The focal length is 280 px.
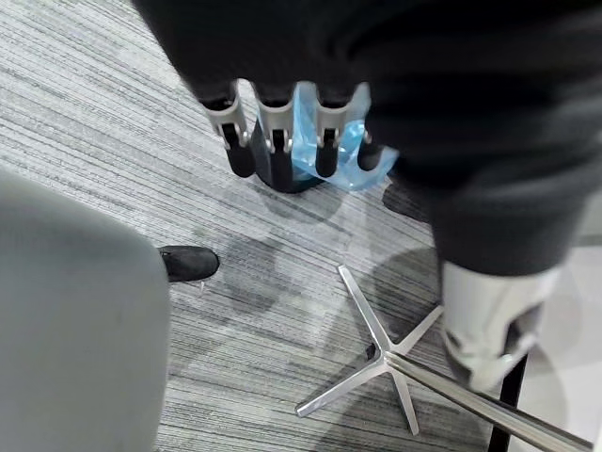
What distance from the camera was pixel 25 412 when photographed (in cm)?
9.1

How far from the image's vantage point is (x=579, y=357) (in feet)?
2.285

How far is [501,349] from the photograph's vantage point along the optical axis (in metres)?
0.072

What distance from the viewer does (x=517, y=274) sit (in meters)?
0.056

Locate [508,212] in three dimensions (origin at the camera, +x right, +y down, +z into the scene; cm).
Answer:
(3.2, -0.4, 4.6)

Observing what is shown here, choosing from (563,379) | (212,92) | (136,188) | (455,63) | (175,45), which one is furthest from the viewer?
(563,379)

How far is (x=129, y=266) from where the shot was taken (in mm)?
143

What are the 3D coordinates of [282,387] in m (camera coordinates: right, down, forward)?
(-0.058, 0.321, 0.599)

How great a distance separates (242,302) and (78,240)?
0.478m

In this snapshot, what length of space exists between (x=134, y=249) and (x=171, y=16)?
125 mm

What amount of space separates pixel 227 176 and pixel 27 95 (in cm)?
34.5

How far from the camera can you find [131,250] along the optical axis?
14.9cm

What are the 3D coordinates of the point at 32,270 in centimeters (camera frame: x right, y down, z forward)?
(-9.6, 1.3, 9.8)

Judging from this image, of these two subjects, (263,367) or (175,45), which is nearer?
(175,45)

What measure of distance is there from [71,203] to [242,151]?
0.267 feet

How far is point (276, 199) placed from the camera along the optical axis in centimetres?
61.0

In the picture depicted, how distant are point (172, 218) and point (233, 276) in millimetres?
159

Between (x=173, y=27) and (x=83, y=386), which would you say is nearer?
(x=173, y=27)

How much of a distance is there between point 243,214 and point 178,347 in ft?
0.914

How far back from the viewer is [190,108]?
55.6 centimetres

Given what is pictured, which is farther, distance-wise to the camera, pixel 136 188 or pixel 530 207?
pixel 136 188

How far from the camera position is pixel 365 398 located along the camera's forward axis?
0.664 meters

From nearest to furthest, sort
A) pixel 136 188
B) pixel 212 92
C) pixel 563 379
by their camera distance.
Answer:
pixel 212 92 → pixel 136 188 → pixel 563 379
